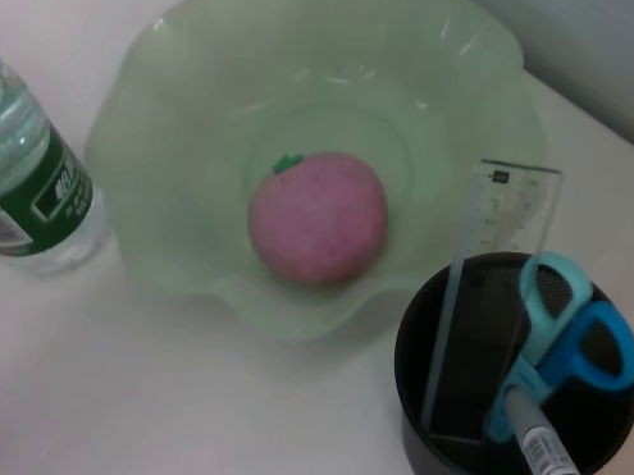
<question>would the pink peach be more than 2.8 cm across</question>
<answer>yes</answer>
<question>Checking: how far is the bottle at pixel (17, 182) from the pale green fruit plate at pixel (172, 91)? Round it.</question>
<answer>10 cm</answer>
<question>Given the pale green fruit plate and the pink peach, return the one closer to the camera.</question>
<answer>the pink peach</answer>
